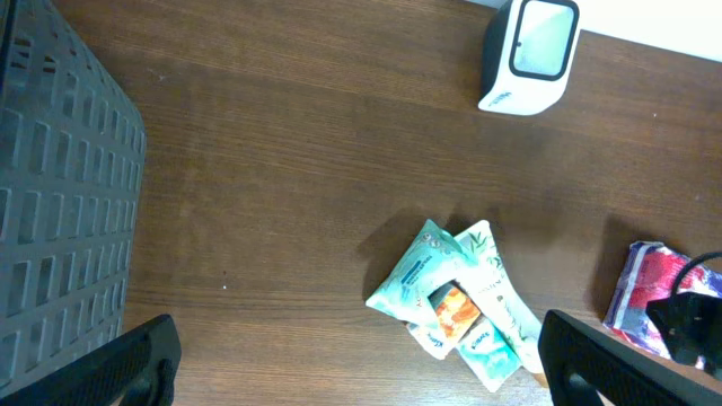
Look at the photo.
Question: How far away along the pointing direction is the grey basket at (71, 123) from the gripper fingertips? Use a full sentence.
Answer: The along-axis distance from the fingertips to the grey basket at (71, 123) works out to 148 millimetres.

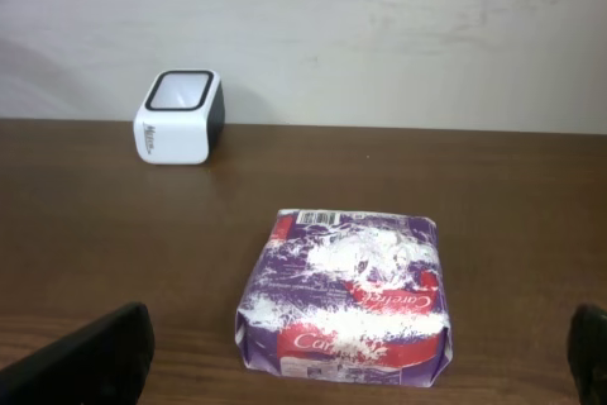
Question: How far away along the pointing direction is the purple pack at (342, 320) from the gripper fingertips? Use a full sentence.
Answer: The along-axis distance from the fingertips to the purple pack at (342, 320) works out to 111 millimetres.

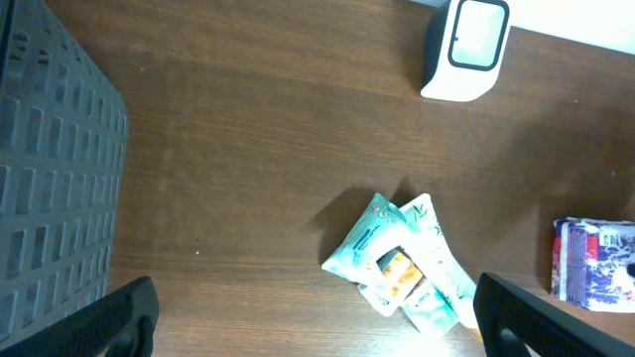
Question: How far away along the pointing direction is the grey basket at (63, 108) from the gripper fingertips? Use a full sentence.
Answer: The along-axis distance from the fingertips to the grey basket at (63, 108) works out to 148 millimetres.

